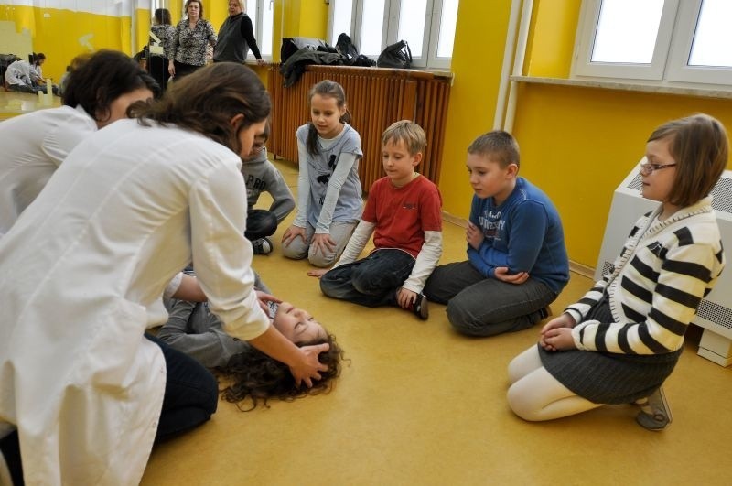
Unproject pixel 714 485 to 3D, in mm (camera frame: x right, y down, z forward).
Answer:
(857, 597, 1299)

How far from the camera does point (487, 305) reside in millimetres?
1916

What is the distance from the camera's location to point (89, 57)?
4.99ft

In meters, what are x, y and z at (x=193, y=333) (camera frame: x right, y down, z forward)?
(-0.56, 0.30, 1.72)

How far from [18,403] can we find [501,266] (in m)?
1.60

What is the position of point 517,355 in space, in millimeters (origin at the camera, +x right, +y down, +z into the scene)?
(532, 395, 1854)

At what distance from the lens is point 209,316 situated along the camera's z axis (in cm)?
171

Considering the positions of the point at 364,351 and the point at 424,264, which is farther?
the point at 424,264

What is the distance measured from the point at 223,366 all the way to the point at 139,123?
869mm

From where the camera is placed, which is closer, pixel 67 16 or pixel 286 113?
pixel 67 16

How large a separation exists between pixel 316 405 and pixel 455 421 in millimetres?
392

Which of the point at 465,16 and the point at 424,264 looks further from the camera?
the point at 465,16

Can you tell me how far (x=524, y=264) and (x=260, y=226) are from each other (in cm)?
139

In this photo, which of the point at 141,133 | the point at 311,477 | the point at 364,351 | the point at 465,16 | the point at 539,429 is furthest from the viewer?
the point at 465,16

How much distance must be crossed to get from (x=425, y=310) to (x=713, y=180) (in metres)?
1.08

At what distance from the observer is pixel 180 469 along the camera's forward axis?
1221 millimetres

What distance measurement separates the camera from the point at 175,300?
172 cm

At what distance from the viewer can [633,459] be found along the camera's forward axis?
137 centimetres

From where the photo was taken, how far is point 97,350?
2.91 ft

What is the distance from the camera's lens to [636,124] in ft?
7.94

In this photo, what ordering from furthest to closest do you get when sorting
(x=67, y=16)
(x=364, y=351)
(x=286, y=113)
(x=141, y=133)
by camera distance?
(x=286, y=113) > (x=67, y=16) > (x=364, y=351) > (x=141, y=133)

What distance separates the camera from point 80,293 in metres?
0.88

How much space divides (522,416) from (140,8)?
532cm
